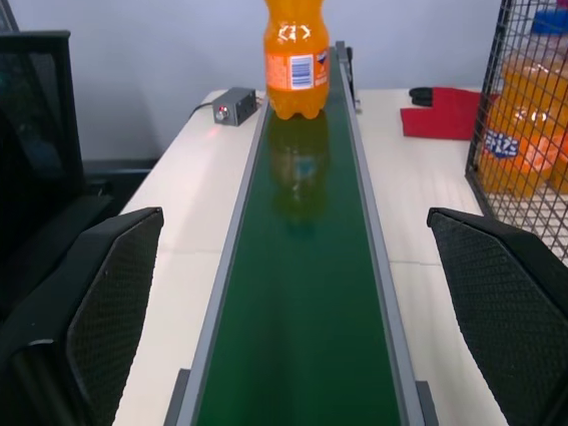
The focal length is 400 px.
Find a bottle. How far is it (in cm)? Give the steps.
Position in the image: (296, 39)
Edges: (264, 32), (326, 31)
Size in pixels = sqrt((326 - 264)^2 + (32 - 31)^2) = 62 px
Actual size ≈ 5.9 cm
Depth = focal length * actual size / size in pixels = 400 * 5.9 / 62 = 38.1 cm
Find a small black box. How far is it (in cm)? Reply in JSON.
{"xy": [234, 105], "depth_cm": 59.7}
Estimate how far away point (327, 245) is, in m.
0.227
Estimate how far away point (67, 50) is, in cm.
72.1
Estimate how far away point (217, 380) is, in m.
0.168
